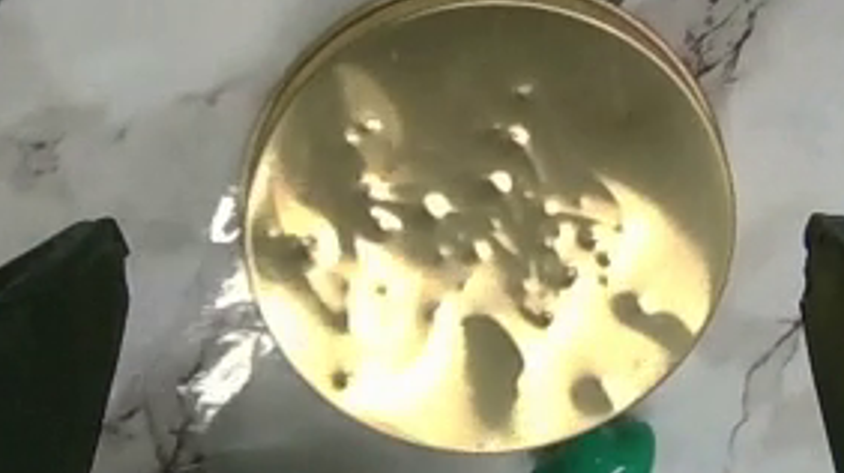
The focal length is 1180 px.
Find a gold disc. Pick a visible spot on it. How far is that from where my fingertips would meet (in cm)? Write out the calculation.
Where the fingertips would meet: pixel (460, 248), depth ≈ 14.9 cm
Gold disc: pixel (492, 249), depth ≈ 19.6 cm
Ahead = object depth - fingertip depth = 19.6 - 14.9 = 4.7 cm
Right of the fingertips ≈ 0.3 cm
Down from the fingertips ≈ 0.6 cm
Straight-line distance = √(ahead² + right² + down²) = √(4.7² + 0.3² + 0.6²) = 4.7 cm
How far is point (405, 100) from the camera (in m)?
0.19
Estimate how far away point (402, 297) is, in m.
0.20
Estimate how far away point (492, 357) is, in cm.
20.1
